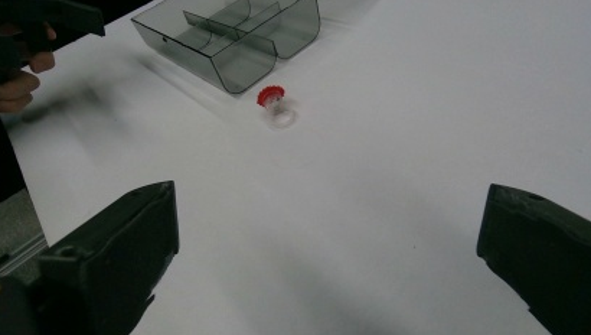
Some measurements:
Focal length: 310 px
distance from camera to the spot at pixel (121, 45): 0.433 metres
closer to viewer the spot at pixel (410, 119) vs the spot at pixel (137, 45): The spot at pixel (410, 119)
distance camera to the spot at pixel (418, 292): 0.144 metres
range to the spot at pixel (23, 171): 0.293 metres
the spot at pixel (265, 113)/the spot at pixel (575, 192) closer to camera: The spot at pixel (575, 192)
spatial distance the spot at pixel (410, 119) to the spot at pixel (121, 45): 0.412 metres
